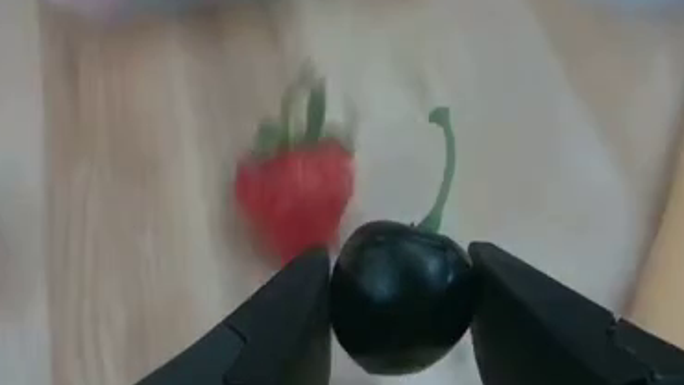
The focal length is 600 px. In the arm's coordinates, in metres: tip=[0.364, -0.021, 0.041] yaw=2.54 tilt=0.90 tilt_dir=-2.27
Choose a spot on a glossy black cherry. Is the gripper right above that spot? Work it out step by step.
Glossy black cherry: pixel (400, 295)
Going straight down, the gripper lands at: (401, 263)
Gap right in the image ≈ -0.003 m
Gap up in the image ≈ -0.009 m
Image right, in the arm's axes = (cos(yaw), sin(yaw)) = (cos(2.54), sin(2.54)) = (-0.824, 0.566)
Image up, in the arm's axes = (-sin(yaw), cos(yaw)) = (-0.566, -0.824)
Move = gap right * image right + gap up * image up = -0.003 * (-0.824, 0.566) + (-0.009) * (-0.566, -0.824) = (0.008, 0.006) m
Goal = tip + move = (0.364, -0.021) + (0.008, 0.006) = (0.372, -0.015) m
Length of the move = sqrt(0.008^2 + 0.006^2) = 0.010 m
Lined up (within 0.02 m)? 0.010 < 0.02, so yes
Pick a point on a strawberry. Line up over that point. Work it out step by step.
Strawberry: pixel (296, 191)
Going straight down, the gripper lands at: (401, 263)
Gap right in the image ≈ -0.018 m
Gap up in the image ≈ 0.030 m
Image right, in the arm's axes = (cos(yaw), sin(yaw)) = (cos(2.54), sin(2.54)) = (-0.824, 0.566)
Image up, in the arm's axes = (-sin(yaw), cos(yaw)) = (-0.566, -0.824)
Move = gap right * image right + gap up * image up = -0.018 * (-0.824, 0.566) + 0.030 * (-0.566, -0.824) = (-0.002, -0.035) m
Goal = tip + move = (0.364, -0.021) + (-0.002, -0.035) = (0.362, -0.056) m
Length of the move = sqrt((-0.002)^2 + (-0.035)^2) = 0.035 m
Lined up to begin with (within 0.02 m)? 0.035 >= 0.02, so no
